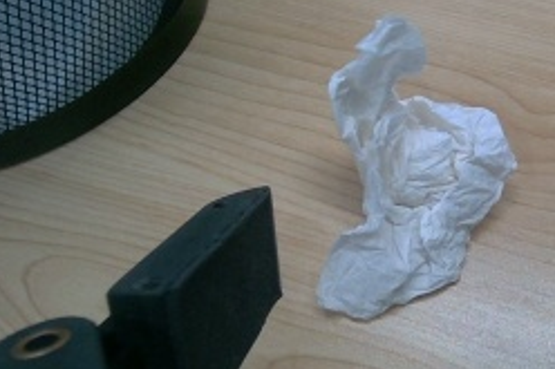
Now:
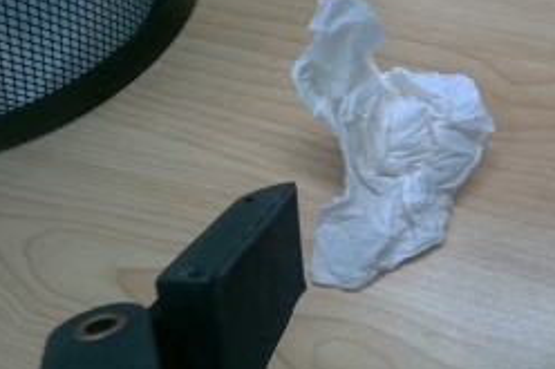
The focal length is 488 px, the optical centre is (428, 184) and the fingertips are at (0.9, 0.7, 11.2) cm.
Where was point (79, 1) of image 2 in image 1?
[85, 18]
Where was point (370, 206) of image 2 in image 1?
[388, 238]
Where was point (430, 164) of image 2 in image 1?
[451, 199]
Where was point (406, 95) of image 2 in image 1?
[426, 124]
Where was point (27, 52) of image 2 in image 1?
[29, 70]
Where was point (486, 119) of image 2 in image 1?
[509, 155]
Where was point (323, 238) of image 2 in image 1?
[336, 263]
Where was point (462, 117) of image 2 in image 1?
[485, 152]
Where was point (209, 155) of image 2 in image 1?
[216, 180]
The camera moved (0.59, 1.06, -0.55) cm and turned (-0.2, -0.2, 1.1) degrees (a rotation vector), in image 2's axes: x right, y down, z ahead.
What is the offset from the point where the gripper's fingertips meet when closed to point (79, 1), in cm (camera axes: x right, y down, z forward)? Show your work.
Match in image 1: (85, 18)
Lens distortion: small
Without the rotation = (85, 18) rotated by (0.2, 0.2, -1.1) degrees = (84, 23)
Disparity in y = 23 - 1 = 22 px
Pixels from centre = 23 - 184 = -161 px
Depth = (focal length * move down - pixels from centre * move ahead) / disparity = (488 * 1.06 - (-161) * (-0.55)) / 22 = (517.28 - 88.55) / 22 = 428.73 / 22 = 19.5 cm
Right of the camera ≈ -14.1 cm
Down from the camera ≈ -7.4 cm
Offset = (right, down, depth) - fingertips = (-14.1, -7.4, 19.5) - (0.9, 0.7, 11.2) = (-15.0, -8.1, 8.3) cm
Between the fingers? no
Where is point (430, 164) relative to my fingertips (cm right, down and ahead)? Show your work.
Match in image 1: (451, 199)
Lens distortion: small
Without the rotation = (451, 199) rotated by (0.2, 0.2, -1.1) degrees = (453, 197)
Disparity in y = 197 - 164 = 33 px
Pixels from centre = 197 - 184 = 13 px
Depth = (focal length * move down - pixels from centre * move ahead) / disparity = (488 * 1.06 - 13 * (-0.55)) / 33 = (517.28 - (-7.15)) / 33 = 524.43 / 33 = 15.9 cm
Right of the camera = (x - centre x) * depth / focal length = (430 - 428) * 15.9 / 488 = 0.1 cm
Down from the camera = (y - centre y) * depth / focal length = (164 - 184) * 15.9 / 488 = -0.7 cm
Offset = (right, down, depth) - fingertips = (0.1, -0.7, 15.9) - (0.9, 0.7, 11.2) = (-0.8, -1.4, 4.7) cm
Between the fingers? no
